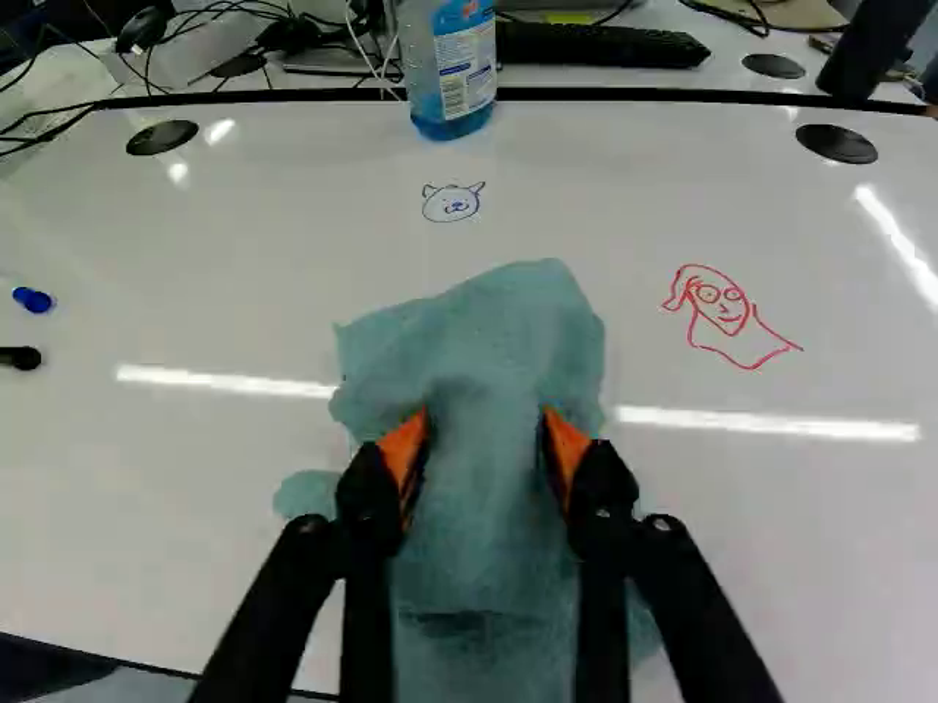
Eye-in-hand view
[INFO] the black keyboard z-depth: 20 inches
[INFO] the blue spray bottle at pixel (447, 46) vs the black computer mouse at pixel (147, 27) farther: The black computer mouse
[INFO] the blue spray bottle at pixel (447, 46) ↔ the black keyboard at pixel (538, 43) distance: 10 inches
